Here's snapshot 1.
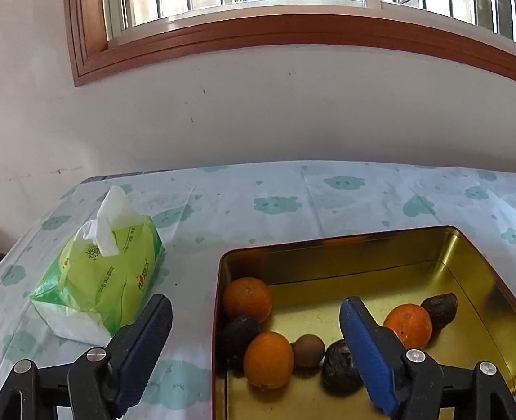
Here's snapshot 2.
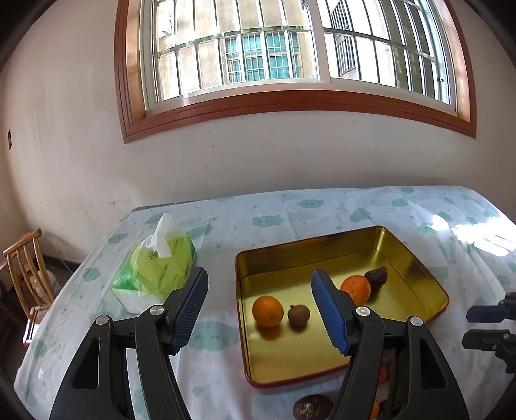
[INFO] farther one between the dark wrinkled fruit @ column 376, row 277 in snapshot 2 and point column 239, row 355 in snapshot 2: The dark wrinkled fruit @ column 376, row 277 in snapshot 2
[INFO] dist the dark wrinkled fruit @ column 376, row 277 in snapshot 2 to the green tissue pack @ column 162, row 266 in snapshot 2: 283 mm
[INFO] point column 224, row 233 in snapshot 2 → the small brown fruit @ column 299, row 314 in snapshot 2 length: 240 mm
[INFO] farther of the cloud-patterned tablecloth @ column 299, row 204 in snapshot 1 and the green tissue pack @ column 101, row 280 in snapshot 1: The cloud-patterned tablecloth
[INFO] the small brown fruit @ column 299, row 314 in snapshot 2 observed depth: 200 mm
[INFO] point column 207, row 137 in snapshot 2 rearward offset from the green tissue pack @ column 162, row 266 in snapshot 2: 359 mm
